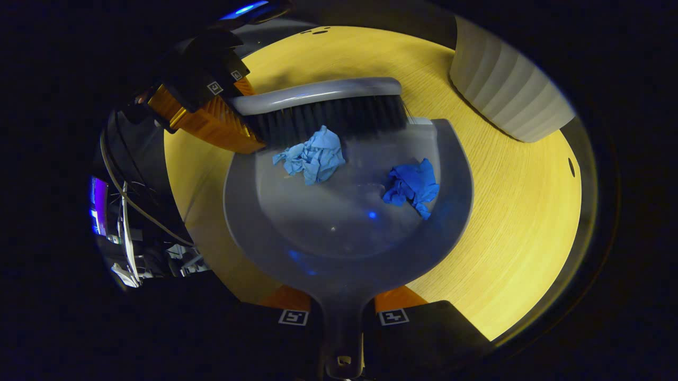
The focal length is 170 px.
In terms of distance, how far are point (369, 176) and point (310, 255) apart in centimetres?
9.5

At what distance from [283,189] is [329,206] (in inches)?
1.89

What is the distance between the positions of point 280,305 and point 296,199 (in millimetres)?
103

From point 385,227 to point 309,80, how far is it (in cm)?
23.9

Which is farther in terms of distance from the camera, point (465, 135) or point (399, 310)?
point (465, 135)

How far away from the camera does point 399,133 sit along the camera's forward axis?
0.15 meters

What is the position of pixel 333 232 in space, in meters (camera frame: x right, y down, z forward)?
(-0.006, 0.037, 0.143)

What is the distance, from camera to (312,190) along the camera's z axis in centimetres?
15.1

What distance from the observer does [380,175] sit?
146 millimetres

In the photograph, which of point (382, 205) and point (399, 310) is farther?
point (382, 205)

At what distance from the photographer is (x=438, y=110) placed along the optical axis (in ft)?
0.50

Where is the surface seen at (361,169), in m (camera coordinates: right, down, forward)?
(0.019, -0.025, 0.148)

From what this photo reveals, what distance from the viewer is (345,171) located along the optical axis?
0.15 metres

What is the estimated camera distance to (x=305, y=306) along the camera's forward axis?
77mm

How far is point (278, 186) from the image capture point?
15.4cm

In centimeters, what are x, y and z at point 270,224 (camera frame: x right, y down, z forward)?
(-6.6, 3.2, 14.8)

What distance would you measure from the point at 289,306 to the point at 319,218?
88 mm

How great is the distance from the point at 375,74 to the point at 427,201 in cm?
20.4

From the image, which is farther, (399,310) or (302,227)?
(302,227)

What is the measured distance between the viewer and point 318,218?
0.15 metres

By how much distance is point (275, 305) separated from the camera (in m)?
0.07
